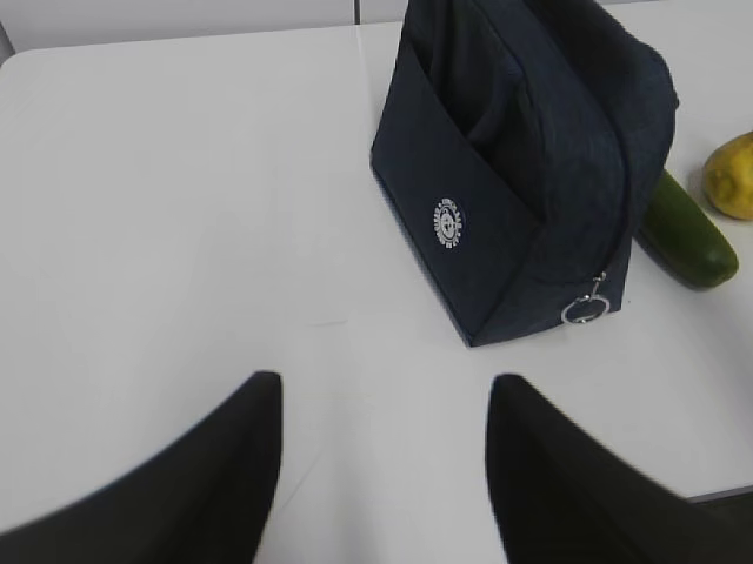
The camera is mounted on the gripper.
* **closest to end effector among the yellow pear near (727, 170) and the bag near (526, 132):** bag
